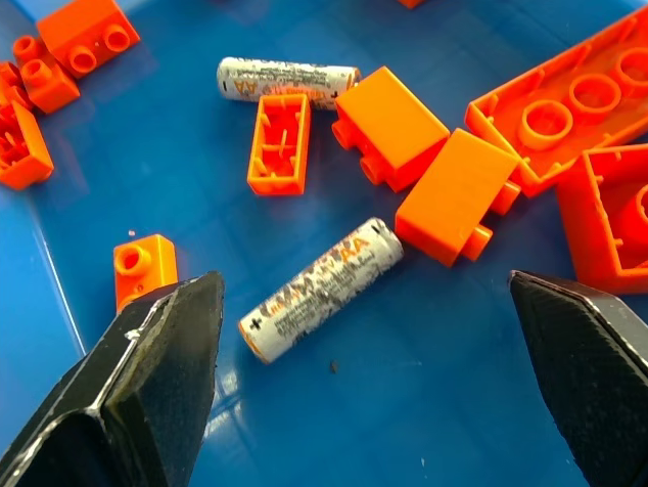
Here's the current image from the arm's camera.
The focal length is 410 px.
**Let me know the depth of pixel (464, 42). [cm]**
13.8 centimeters.

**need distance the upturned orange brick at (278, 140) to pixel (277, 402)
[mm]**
77 millimeters.

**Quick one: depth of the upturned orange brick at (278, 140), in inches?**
5.0 inches.

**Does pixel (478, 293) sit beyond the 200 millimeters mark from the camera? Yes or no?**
No.

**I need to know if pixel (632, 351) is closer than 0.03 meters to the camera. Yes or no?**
No.

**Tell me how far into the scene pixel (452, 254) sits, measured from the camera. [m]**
0.102 meters.

